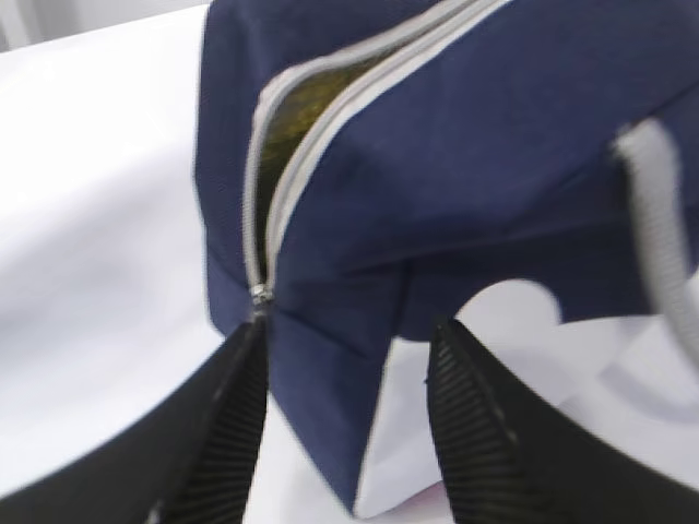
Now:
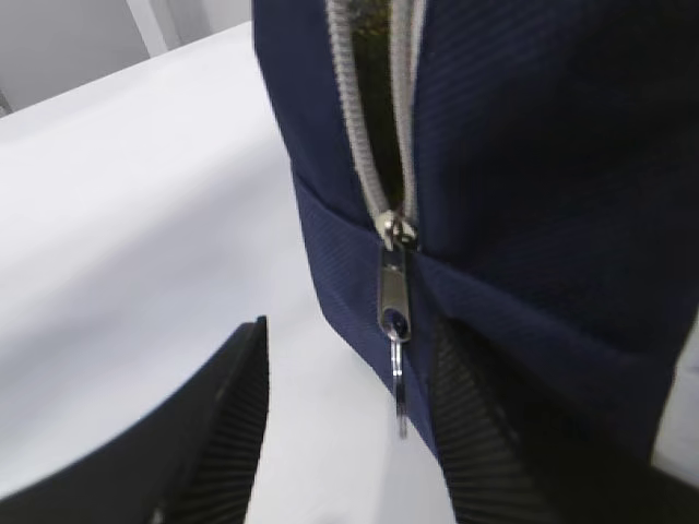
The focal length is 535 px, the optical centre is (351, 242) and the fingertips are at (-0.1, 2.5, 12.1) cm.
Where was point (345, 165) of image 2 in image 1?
[240, 254]
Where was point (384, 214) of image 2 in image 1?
[258, 285]
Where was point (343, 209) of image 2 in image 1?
[235, 275]
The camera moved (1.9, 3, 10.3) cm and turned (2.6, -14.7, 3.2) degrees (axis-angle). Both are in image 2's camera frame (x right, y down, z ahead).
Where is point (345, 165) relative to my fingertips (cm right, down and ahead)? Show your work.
Same point in image 1: (240, 254)
Lens distortion: small
Without the rotation = (240, 254) rotated by (-2.6, 14.7, -3.2) degrees = (380, 280)
Shift in y = 280 - 165 = 115 px
Pixels from centre = 280 - 242 = 38 px
Depth = (focal length * move down - pixels from centre * move ahead) / shift = (535 * 3 - 38 * 10.3) / 115 = (1605 - 391.4) / 115 = 1213.6 / 115 = 10.6 cm
Right of the camera = (x - centre x) * depth / focal length = (345 - 351) * 10.6 / 535 = -0.1 cm
Down from the camera = (y - centre y) * depth / focal length = (165 - 242) * 10.6 / 535 = -1.5 cm
From the fingertips = (right, down, depth) - fingertips = (-0.1, -1.5, 10.6) - (-0.1, 2.5, 12.1) = (0.0, -4.0, -1.5) cm
If I closed now, would that point be between the fingertips? no
